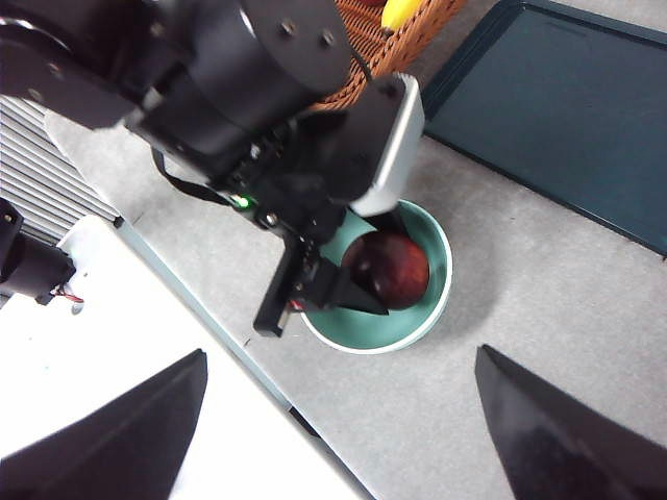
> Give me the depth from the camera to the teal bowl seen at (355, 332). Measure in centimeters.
about 35.7 centimeters
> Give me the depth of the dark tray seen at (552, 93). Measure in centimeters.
about 39.9 centimeters
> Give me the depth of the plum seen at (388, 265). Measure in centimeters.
about 31.8 centimeters
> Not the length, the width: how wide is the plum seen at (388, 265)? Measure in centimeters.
about 6.1 centimeters
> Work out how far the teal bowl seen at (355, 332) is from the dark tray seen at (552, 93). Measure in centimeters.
about 26.1 centimeters
